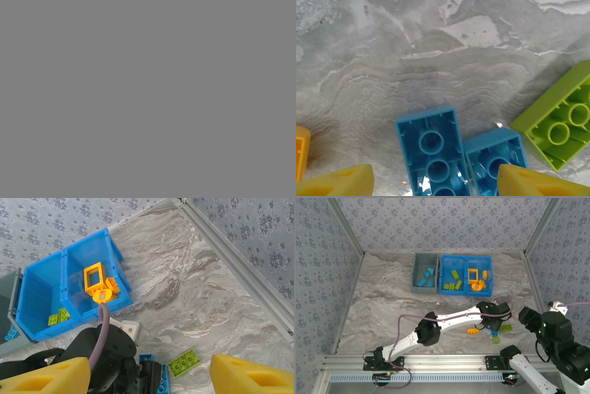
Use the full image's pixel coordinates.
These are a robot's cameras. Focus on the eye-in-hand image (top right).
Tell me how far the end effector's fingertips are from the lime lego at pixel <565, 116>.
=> 82 millimeters
